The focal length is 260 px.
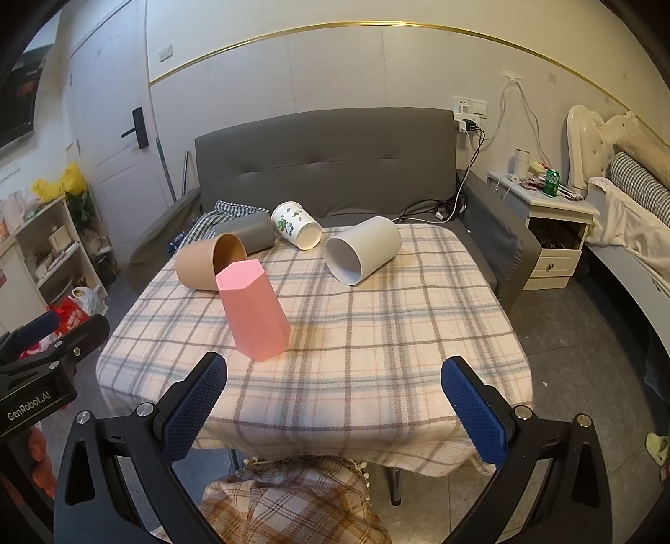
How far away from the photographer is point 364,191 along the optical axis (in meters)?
0.997

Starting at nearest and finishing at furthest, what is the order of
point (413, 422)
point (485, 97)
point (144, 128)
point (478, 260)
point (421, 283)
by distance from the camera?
1. point (413, 422)
2. point (421, 283)
3. point (478, 260)
4. point (485, 97)
5. point (144, 128)

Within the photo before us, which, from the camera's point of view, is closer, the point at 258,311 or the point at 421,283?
the point at 258,311

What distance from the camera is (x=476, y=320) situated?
0.920 feet

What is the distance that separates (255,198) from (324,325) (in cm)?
91.9

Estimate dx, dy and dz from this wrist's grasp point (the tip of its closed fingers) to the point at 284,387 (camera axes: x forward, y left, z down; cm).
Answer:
(10.8, 5.1, 6.8)

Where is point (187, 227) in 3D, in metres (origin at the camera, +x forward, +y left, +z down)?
(1.028, 0.673, -0.245)

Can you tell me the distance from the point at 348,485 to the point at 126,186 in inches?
72.99

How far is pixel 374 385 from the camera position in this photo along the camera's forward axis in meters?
0.231

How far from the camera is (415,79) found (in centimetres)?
80.5

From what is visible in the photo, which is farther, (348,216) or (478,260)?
(348,216)

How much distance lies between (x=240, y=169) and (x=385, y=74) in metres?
0.756

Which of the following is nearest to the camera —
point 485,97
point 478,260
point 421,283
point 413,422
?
point 413,422

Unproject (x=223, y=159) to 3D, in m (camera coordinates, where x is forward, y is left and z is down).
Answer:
(0.982, 0.497, -0.544)

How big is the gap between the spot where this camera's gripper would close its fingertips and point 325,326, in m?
0.173

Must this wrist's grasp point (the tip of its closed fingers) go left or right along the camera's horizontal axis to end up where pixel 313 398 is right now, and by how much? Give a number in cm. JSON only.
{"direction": "left", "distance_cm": 2.1}

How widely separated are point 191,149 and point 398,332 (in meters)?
1.327

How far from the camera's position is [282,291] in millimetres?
362

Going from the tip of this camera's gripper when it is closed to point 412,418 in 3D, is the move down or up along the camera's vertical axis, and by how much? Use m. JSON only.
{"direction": "down", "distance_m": 0.085}

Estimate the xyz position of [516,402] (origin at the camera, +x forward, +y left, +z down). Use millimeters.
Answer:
(187, -179, 119)

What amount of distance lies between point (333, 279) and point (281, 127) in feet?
2.782

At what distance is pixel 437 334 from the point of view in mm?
272

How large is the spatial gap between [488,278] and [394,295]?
0.498m

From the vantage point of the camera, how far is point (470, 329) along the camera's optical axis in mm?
272

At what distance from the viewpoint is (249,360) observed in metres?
0.267

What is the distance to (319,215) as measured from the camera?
1066 millimetres

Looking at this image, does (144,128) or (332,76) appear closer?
(332,76)
